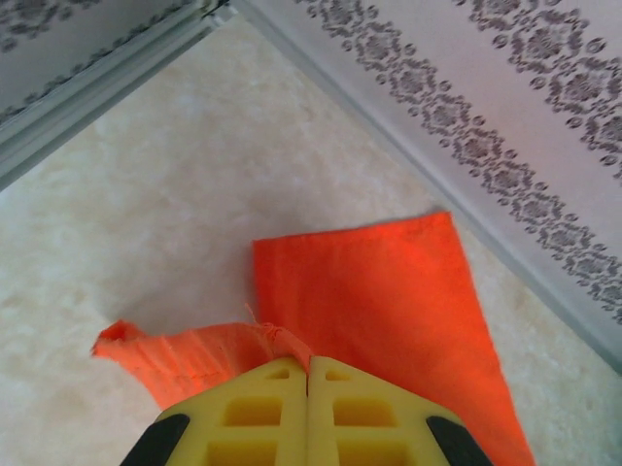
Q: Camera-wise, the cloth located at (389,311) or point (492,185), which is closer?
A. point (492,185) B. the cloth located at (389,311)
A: B. the cloth located at (389,311)
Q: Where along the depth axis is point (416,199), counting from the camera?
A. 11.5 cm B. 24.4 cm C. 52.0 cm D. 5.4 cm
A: C. 52.0 cm
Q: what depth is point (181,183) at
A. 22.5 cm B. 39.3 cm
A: B. 39.3 cm
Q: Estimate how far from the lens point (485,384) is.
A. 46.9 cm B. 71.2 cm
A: A. 46.9 cm
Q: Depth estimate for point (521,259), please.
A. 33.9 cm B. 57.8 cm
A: B. 57.8 cm
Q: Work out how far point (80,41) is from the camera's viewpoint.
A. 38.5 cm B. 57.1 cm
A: A. 38.5 cm
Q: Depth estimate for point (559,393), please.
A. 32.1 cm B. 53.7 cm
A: B. 53.7 cm
